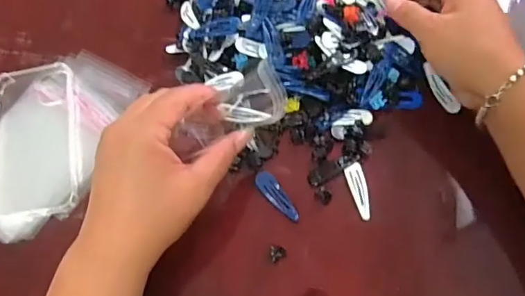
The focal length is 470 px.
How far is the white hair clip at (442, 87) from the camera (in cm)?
39.0
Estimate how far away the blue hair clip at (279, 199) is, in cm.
36.9
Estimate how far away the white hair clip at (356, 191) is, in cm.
36.9
